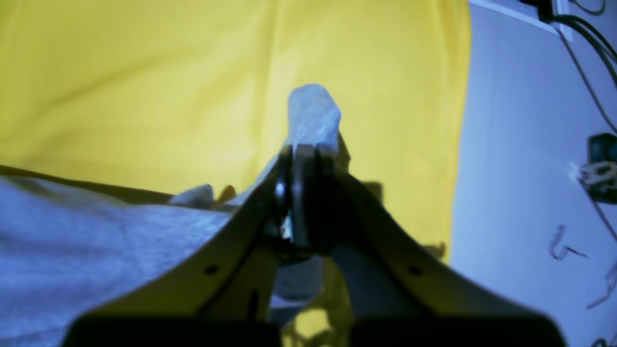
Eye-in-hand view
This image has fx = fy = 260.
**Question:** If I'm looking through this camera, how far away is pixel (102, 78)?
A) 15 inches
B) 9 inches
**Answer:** B

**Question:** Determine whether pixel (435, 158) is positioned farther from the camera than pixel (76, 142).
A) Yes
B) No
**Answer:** A

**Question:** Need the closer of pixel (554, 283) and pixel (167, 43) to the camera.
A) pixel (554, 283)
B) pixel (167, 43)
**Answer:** B

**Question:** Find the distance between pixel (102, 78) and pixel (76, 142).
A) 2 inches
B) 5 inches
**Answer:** A

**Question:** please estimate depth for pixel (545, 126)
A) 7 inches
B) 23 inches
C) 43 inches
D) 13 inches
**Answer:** D

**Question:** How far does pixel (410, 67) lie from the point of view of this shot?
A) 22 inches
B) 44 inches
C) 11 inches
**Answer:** C

